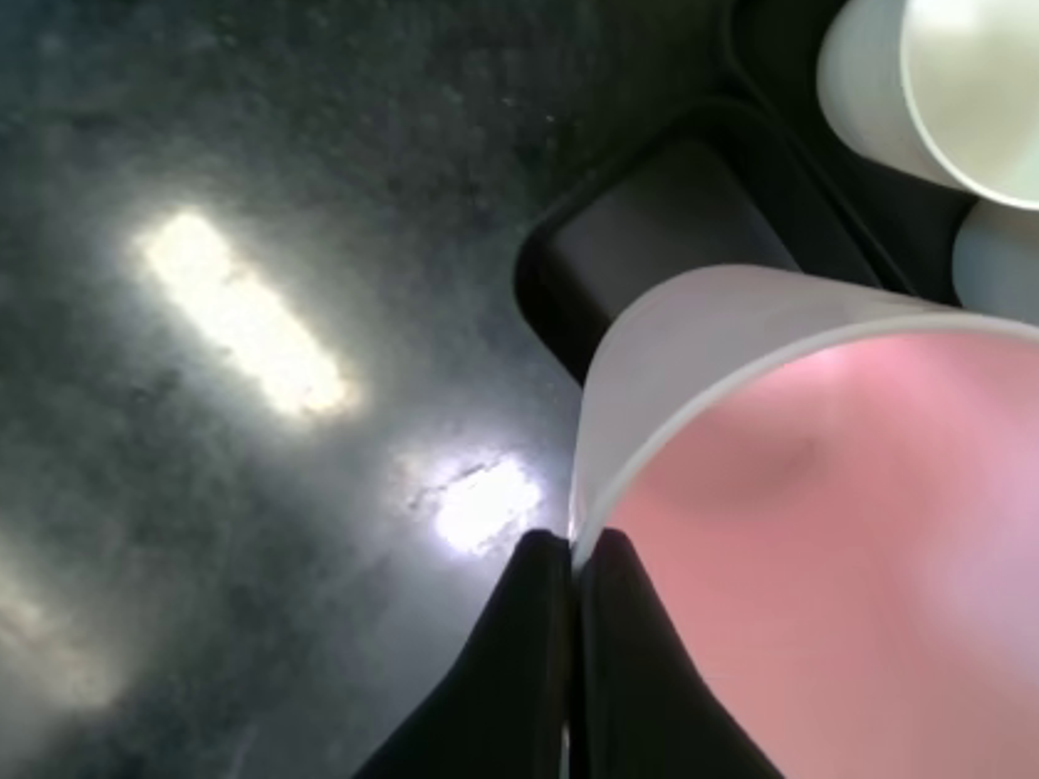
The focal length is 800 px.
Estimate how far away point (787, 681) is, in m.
0.132
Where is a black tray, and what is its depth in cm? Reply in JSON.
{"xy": [708, 199], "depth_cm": 26.3}
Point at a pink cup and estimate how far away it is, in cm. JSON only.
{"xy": [906, 493], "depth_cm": 14.6}
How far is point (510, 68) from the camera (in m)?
0.253
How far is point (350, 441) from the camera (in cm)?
27.2
